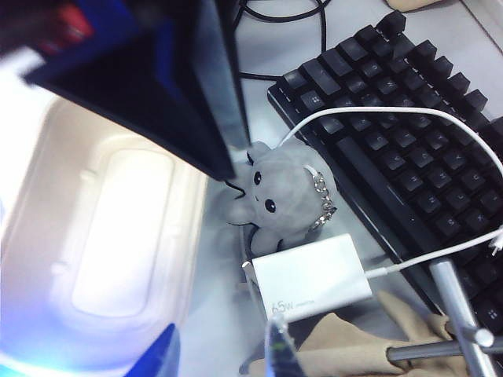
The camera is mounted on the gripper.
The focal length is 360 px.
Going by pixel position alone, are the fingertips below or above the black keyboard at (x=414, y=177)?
Below.
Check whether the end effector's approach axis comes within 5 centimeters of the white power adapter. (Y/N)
N.
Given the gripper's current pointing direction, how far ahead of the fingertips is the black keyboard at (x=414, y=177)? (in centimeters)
16.5 centimeters.
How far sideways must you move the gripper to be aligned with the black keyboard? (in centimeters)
12.0 centimeters to the right.
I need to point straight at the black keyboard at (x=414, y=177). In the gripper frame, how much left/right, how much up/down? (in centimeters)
12.0 centimeters to the right, 4.7 centimeters down.
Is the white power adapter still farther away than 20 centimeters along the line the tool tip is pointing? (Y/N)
N.
